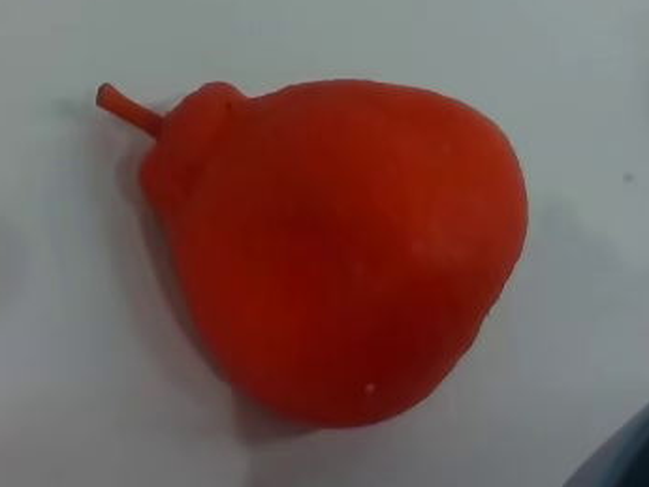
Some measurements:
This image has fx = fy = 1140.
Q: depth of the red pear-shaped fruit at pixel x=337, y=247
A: 0.237 m.
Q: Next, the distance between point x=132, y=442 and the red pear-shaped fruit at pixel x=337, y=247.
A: 0.064 m.
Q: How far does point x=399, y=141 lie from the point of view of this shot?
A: 0.242 m.
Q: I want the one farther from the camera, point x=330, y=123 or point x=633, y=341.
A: Point x=633, y=341.
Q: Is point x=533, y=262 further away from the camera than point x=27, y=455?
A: Yes.
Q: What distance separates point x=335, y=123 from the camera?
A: 0.244 m.
